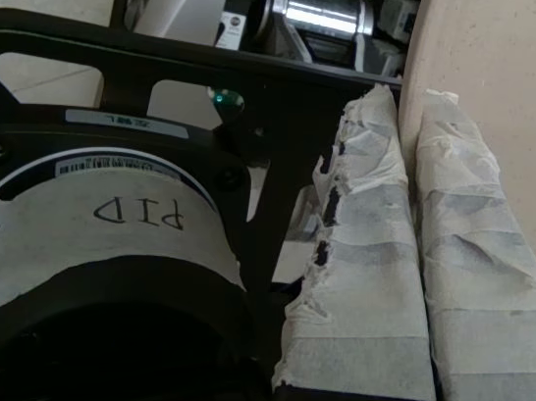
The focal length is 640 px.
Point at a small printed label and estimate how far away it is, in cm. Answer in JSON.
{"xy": [81, 164], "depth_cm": 19.7}
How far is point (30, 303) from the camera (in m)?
0.145
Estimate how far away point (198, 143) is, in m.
0.220
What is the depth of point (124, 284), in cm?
15.1
